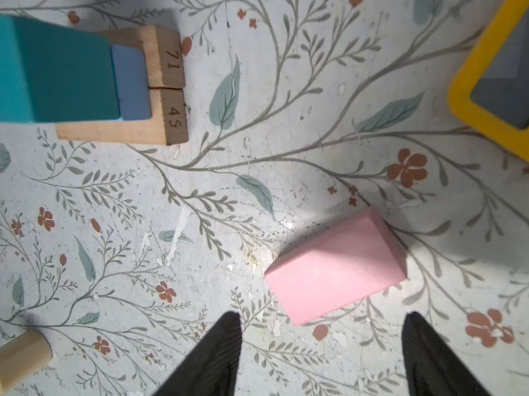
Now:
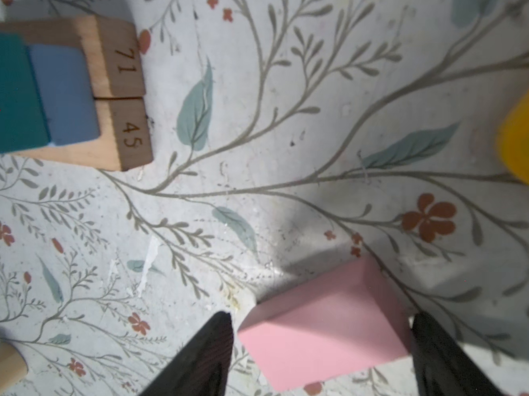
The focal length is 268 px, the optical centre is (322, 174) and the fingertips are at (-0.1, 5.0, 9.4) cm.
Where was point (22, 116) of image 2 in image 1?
[103, 95]
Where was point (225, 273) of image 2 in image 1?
[246, 233]
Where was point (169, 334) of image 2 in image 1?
[193, 298]
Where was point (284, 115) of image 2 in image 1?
[295, 96]
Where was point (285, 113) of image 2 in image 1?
[296, 94]
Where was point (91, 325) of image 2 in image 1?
[120, 300]
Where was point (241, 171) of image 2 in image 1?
[261, 143]
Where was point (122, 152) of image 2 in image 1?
[167, 130]
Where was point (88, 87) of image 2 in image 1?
[145, 79]
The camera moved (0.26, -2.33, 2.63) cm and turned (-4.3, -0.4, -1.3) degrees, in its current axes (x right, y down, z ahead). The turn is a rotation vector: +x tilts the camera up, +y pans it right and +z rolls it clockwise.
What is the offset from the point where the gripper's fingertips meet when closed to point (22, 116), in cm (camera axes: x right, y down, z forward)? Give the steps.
Same point in image 1: (103, 95)
Lens distortion: small
Corrected for the turn = (103, 95) rotated by (4.3, 0.4, 1.3) degrees = (103, 68)
Parallax in x = 103 - 22 = 81 px
Pixels from centre = 103 - 322 = -219 px
Depth = (focal length · move right - pixels from centre · move ahead) / parallax = (268 · 0.26 - (-219) · 2.63) / 81 = (69.68 - (-575.97)) / 81 = 645.65 / 81 = 8.0 cm
Right of the camera = (x - centre x) · depth / focal length = (22 - 322) · 8.0 / 268 = -9.0 cm
Down from the camera = (y - centre y) · depth / focal length = (116 - 174) · 8.0 / 268 = -1.7 cm
Offset = (right, down, depth) - fingertips = (-9.0, -1.7, 8.0) - (-0.1, 5.0, 9.4) = (-8.9, -6.7, -1.4) cm
Between the fingers? no
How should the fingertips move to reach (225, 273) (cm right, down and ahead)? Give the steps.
Same point in image 1: (246, 233)
Lens distortion: small
Corrected for the turn = (246, 233) rotated by (4.3, 0.4, 1.3) degrees = (248, 210)
Parallax in y = 210 - 273 = -63 px
Pixels from centre = 210 - 174 = 36 px
Depth = (focal length · move down - pixels from centre · move ahead) / parallax = (268 · (-2.33) - 36 · 2.63) / (-63) = (-624.44 - 94.68) / (-63) = -719.12 / (-63) = 11.4 cm
Right of the camera ≈ -4.1 cm
Down from the camera ≈ 3.9 cm
Offset = (right, down, depth) - fingertips = (-4.1, 3.9, 11.4) - (-0.1, 5.0, 9.4) = (-4.0, -1.1, 2.0) cm
Between the fingers? no
